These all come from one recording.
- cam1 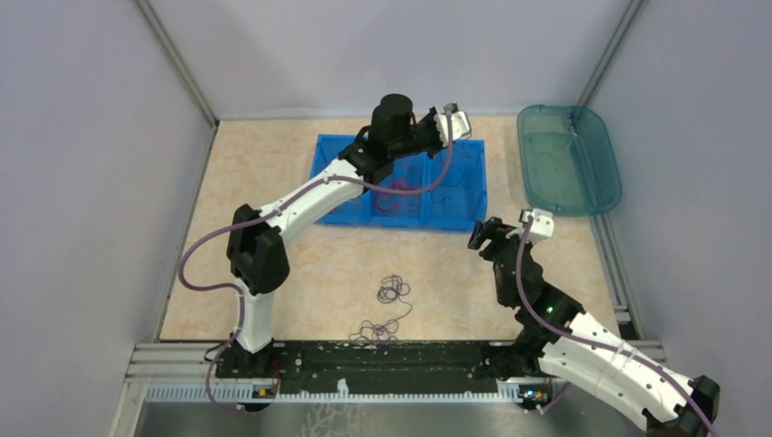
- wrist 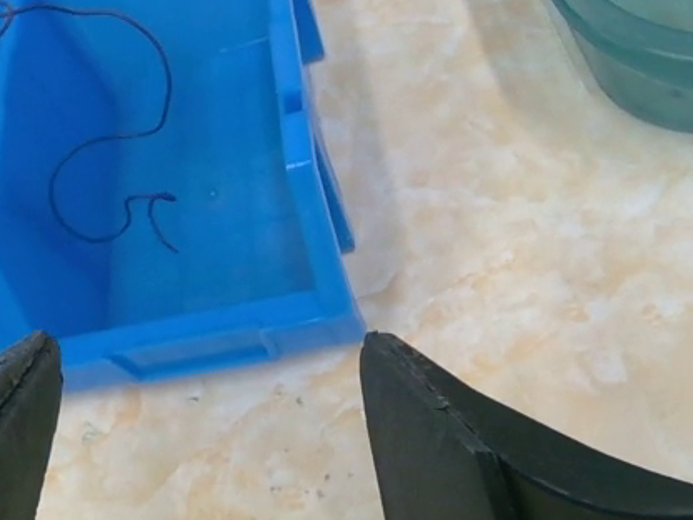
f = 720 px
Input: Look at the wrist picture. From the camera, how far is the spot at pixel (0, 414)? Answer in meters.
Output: 0.101
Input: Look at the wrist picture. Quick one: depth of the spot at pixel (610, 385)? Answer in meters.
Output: 0.318
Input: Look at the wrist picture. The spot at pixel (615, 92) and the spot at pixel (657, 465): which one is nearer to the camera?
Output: spot at pixel (657, 465)
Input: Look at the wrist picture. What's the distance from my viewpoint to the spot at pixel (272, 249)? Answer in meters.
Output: 0.378
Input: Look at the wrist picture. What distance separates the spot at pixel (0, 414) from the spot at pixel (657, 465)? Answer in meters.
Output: 0.268
